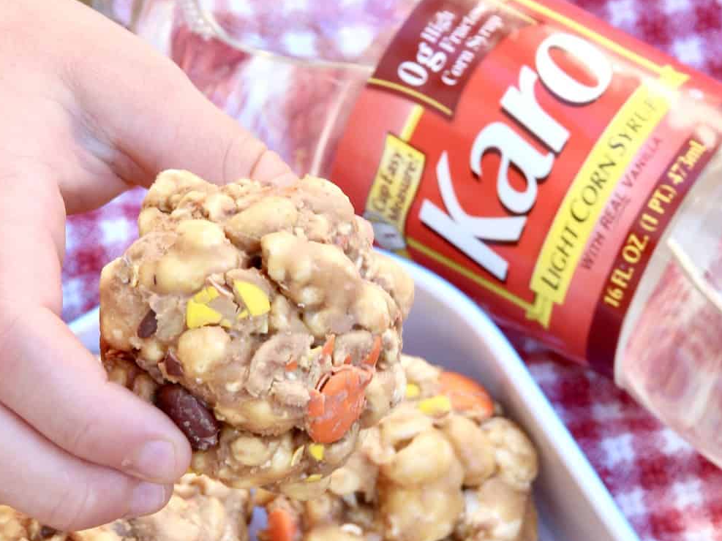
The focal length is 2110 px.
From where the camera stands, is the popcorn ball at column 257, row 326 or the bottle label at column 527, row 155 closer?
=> That's the popcorn ball.
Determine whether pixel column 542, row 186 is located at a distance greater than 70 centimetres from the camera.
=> No
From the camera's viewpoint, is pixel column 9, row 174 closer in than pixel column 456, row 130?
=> Yes
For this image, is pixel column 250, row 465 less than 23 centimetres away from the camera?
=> No
